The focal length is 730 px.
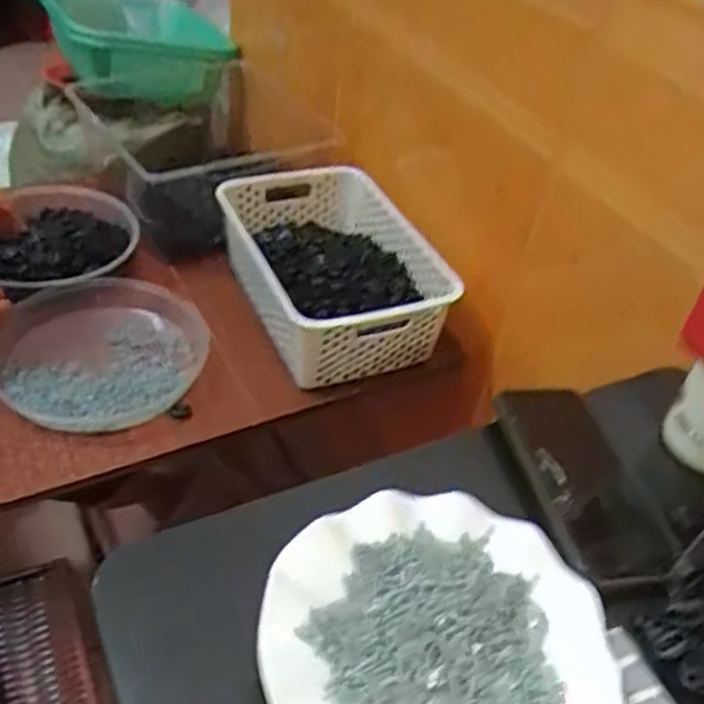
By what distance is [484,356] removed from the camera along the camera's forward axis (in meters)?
0.92

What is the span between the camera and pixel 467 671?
0.38 meters

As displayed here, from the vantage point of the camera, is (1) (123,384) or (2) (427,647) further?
(1) (123,384)

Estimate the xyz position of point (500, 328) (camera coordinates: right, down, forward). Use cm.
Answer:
(18.1, -2.8, 89.6)

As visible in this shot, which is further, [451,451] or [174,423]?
[174,423]

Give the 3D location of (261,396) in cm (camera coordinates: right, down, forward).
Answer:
(-10.6, 5.2, 85.4)

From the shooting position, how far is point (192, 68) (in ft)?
4.74

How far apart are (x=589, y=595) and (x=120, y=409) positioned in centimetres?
54.1

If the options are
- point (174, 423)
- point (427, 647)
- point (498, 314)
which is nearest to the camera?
point (427, 647)

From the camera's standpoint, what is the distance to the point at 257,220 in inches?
39.92

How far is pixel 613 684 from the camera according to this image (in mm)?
381

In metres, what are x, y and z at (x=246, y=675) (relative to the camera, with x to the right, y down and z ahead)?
(-0.064, 0.198, 0.442)

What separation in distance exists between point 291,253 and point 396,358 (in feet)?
0.64

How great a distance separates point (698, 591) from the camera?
42.6 centimetres

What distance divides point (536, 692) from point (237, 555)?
18.7 cm

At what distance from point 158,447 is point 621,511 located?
0.47m

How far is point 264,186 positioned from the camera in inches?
39.31

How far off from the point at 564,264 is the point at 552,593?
19.67 inches

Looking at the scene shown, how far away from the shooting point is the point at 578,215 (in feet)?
2.60

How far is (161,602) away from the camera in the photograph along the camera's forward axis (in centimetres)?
43.3

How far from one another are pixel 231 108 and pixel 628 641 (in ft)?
4.08

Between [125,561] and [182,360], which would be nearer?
[125,561]

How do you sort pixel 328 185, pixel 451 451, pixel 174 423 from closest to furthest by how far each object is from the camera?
pixel 451 451
pixel 174 423
pixel 328 185
